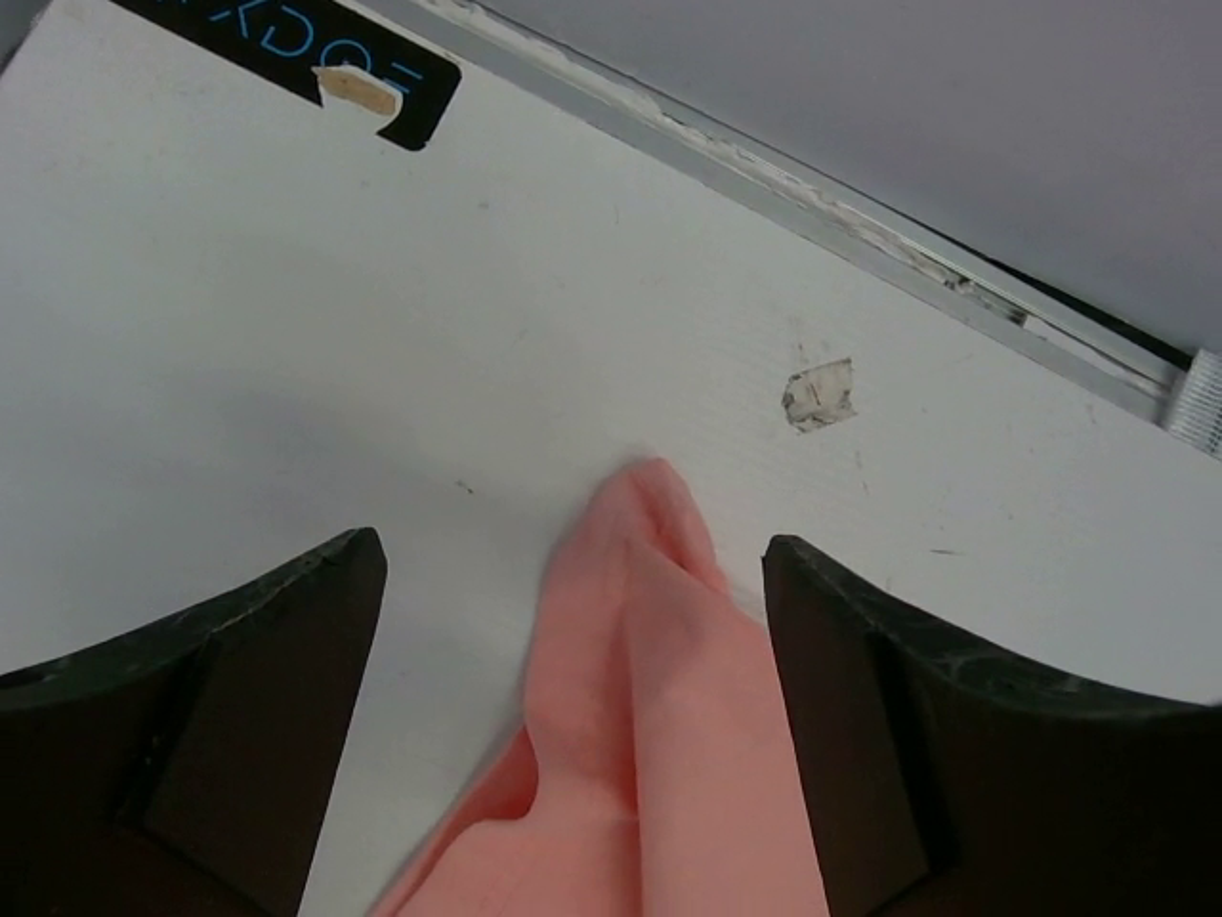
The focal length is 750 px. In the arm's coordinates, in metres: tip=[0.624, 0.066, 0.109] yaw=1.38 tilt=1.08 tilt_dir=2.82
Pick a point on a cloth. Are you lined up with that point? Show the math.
Cloth: pixel (642, 793)
Where the gripper would land if lowered vertically: (516, 568)
Gap right in the picture ≈ 0.035 m
Gap up in the picture ≈ -0.064 m
Picture right, in the arm's axes = (cos(yaw), sin(yaw)) = (cos(1.38), sin(1.38)) = (0.190, 0.982)
Picture up, in the arm's axes = (-sin(yaw), cos(yaw)) = (-0.982, 0.190)
Move = gap right × picture right + gap up × picture up = 0.035 × (0.190, 0.982) + (-0.064) × (-0.982, 0.190) = (0.069, 0.022) m
New position = tip + move = (0.624, 0.066) + (0.069, 0.022) = (0.693, 0.088) m
Distance to move = √(0.069² + 0.022²) = 0.072 m
Lined up (within 0.02 m)? 0.072 ≥ 0.02, so no
